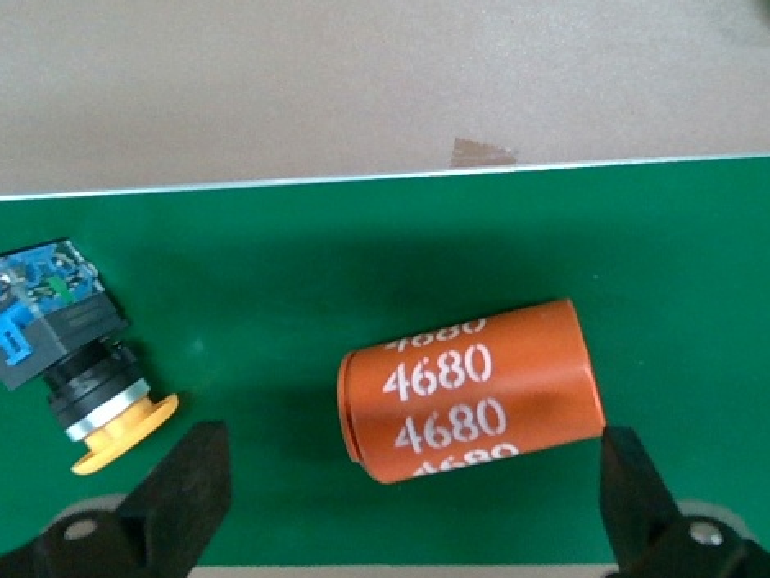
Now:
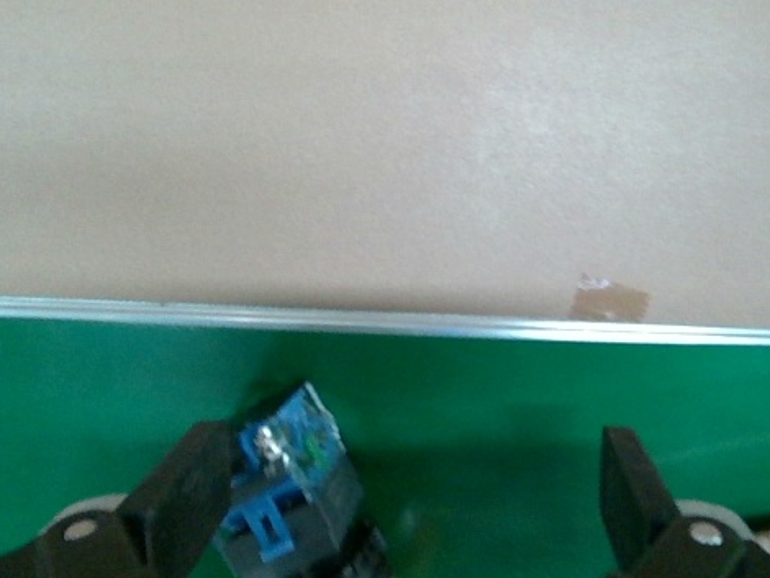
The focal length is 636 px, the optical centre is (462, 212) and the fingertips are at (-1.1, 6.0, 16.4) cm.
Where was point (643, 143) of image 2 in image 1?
[500, 13]
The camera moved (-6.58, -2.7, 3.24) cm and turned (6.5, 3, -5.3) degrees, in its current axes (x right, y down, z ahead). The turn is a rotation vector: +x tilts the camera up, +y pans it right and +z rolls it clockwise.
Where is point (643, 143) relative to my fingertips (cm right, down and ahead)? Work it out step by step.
Same point in image 1: (500, 13)
Lens distortion: small
Without the rotation = (500, 13) rotated by (-6.5, -3, 5.3) degrees = (480, 93)
Shift in x = 480 - 643 = -163 px
Pixels from centre = 480 - 462 = 18 px
Depth = (focal length · move right - pixels from centre · move ahead) / shift = (636 · (-6.58) - 18 · 3.24) / (-163) = (-4184.88 - 58.32) / (-163) = -4243.2 / (-163) = 26.0 cm
Right of the camera = (x - centre x) · depth / focal length = (643 - 462) · 26.0 / 636 = 7.4 cm
Down from the camera = (y - centre y) · depth / focal length = (143 - 212) · 26.0 / 636 = -2.8 cm
From the fingertips = (right, down, depth) - fingertips = (7.4, -2.8, 26.0) - (-1.1, 6.0, 16.4) = (8.5, -8.8, 9.6) cm
Between the fingers? no
